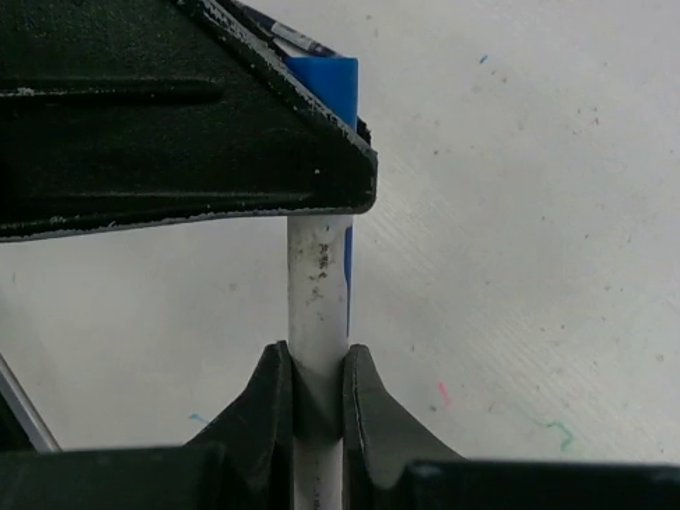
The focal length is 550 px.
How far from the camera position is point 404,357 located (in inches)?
11.85

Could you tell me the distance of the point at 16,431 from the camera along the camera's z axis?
325 mm

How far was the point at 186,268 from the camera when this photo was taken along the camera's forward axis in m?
0.337

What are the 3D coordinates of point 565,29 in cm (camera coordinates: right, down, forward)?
(13.1, -13.1, 32.5)

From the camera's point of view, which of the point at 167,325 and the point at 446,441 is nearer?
the point at 446,441

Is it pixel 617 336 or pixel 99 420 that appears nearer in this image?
pixel 617 336

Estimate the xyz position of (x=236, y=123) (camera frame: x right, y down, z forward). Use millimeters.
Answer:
(-19, -24, 100)

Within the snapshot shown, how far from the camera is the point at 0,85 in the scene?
0.091 m

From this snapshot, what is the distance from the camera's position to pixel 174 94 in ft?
0.317

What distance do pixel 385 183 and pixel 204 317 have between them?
0.441 feet

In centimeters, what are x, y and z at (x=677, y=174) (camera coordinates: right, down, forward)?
(18.0, -4.3, 29.5)

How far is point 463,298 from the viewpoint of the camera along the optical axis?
11.90 inches

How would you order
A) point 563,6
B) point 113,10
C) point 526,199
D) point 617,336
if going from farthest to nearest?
point 563,6 > point 526,199 > point 617,336 > point 113,10

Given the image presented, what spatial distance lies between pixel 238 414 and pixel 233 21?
0.223 ft

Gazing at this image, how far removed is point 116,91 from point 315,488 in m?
0.101

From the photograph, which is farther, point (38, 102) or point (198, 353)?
point (198, 353)

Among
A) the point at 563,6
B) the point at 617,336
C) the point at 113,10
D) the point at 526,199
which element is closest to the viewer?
the point at 113,10

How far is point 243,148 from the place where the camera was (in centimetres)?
10.2

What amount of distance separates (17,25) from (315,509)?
0.402ft

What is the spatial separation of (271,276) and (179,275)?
60 millimetres

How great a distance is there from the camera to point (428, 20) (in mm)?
343

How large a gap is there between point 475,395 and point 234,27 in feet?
0.797

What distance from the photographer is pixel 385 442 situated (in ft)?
0.271
